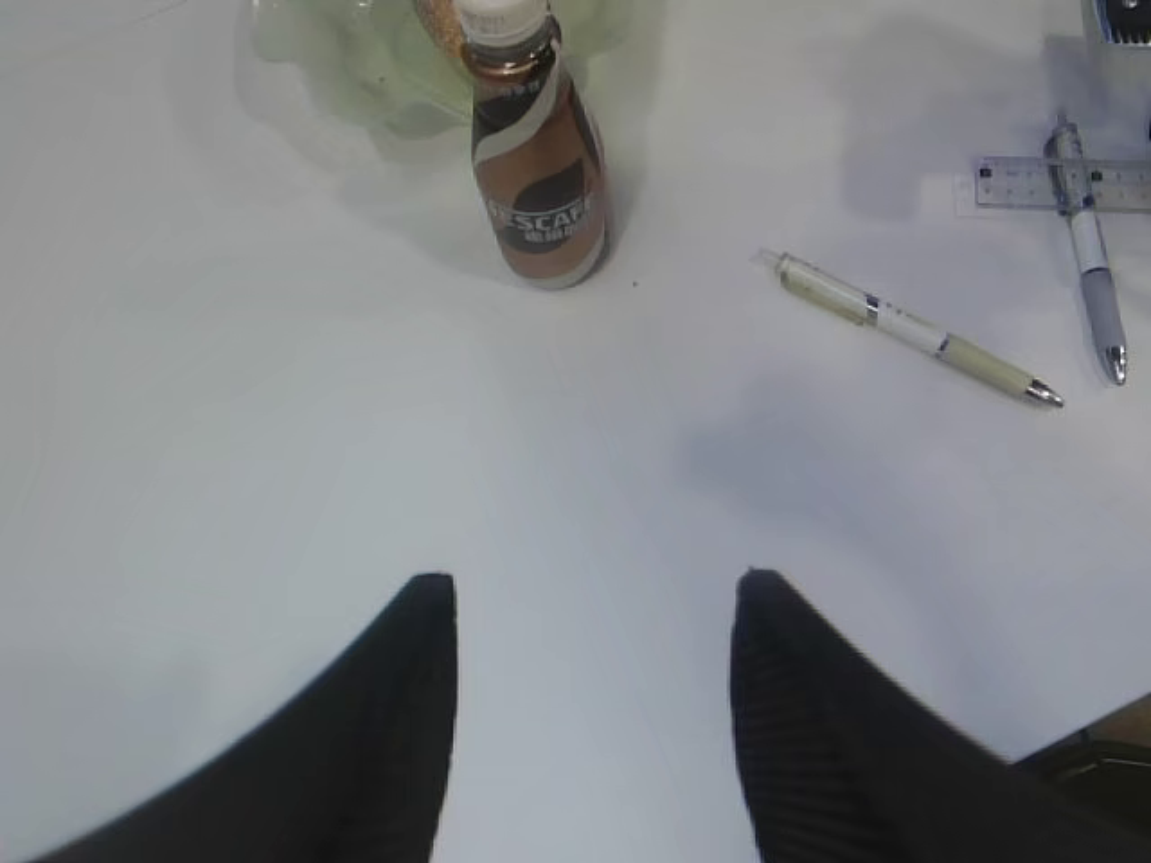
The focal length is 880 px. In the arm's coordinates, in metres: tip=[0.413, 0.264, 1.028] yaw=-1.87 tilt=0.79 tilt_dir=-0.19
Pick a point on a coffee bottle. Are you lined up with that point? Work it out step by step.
Coffee bottle: at (536, 153)
Where the gripper would land if lowered straight down: (649, 742)
Error right in the image ~ -0.038 m
Error up in the image ~ 0.213 m
Image right, in the arm's axes = (cos(yaw), sin(yaw)) = (cos(-1.87), sin(-1.87)) = (-0.295, -0.956)
Image up, in the arm's axes = (-sin(yaw), cos(yaw)) = (0.956, -0.295)
Move = error right * image right + error up * image up = -0.038 * (-0.295, -0.956) + 0.213 * (0.956, -0.295) = (0.215, -0.027) m
Target = tip + move = (0.413, 0.264) + (0.215, -0.027) = (0.628, 0.237) m
Length of the move = sqrt(0.215**2 + (-0.027)**2) = 0.217 m
Lined up (within 0.02 m)? 0.217 >= 0.02, so no
